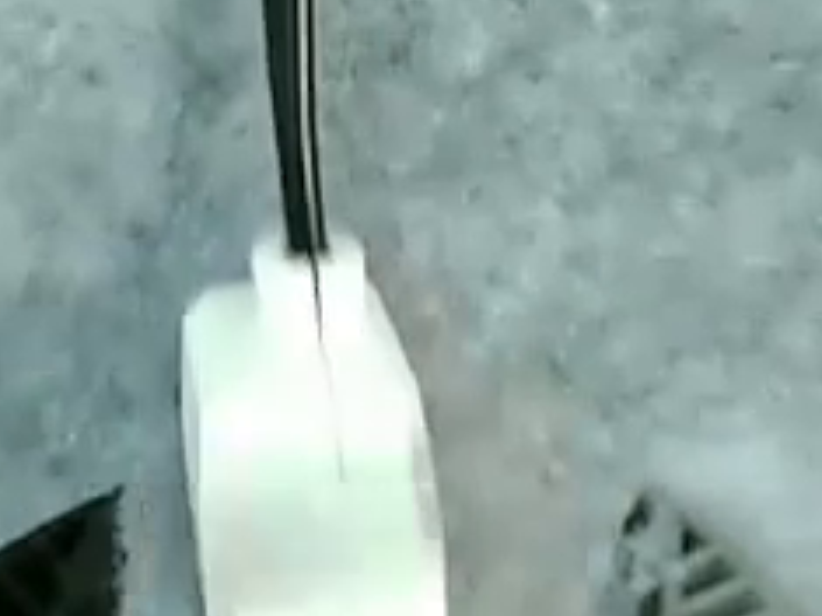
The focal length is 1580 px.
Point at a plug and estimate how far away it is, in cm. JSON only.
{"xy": [302, 400], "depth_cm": 13.1}
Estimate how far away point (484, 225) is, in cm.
14.8
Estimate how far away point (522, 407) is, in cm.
15.9
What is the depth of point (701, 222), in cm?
14.9
